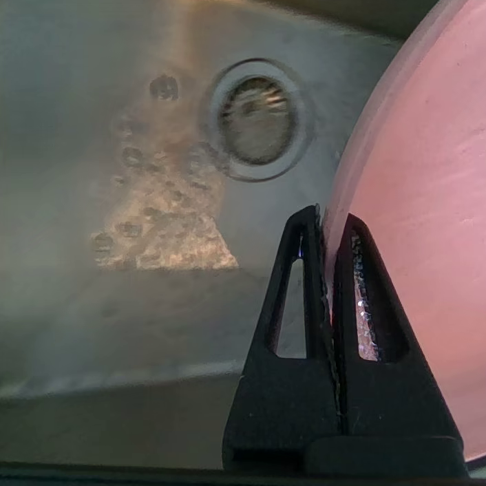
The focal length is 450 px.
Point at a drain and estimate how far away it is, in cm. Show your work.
Pixel: (258, 120)
Edges: (258, 59), (258, 180)
Apparent size = 180 − 59 = 121 px
Real size ≈ 11.0 cm
Distance = focal length × real size / apparent size = 450 × 11.0 / 121 = 40.9 cm
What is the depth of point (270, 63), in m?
0.411
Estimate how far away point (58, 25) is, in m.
0.327
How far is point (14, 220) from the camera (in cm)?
34.7
